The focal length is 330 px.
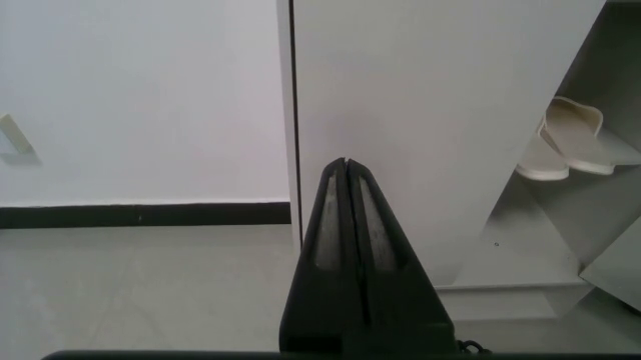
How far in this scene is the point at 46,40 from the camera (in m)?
0.591

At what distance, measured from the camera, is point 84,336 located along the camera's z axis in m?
0.704

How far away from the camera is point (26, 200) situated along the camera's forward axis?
84.5cm

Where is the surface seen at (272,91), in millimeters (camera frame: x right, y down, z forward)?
(-93, -187, 661)

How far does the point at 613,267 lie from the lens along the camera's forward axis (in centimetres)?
56.6

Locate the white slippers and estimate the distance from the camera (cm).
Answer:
(571, 140), 50.6 cm

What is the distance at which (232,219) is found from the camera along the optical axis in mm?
884

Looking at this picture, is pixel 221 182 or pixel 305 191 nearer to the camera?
pixel 305 191

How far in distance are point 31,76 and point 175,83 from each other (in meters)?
0.276

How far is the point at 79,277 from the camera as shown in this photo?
0.800 meters

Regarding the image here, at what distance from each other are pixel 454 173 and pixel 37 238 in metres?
1.055

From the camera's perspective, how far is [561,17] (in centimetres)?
29.0

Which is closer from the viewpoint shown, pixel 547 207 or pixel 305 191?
pixel 305 191

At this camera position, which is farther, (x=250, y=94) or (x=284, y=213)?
(x=284, y=213)

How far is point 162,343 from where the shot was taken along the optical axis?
0.669 m

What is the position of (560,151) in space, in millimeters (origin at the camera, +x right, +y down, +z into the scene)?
(363, -49, 488)

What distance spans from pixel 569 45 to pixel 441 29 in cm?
12.8

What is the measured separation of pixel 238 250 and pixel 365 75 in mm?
652
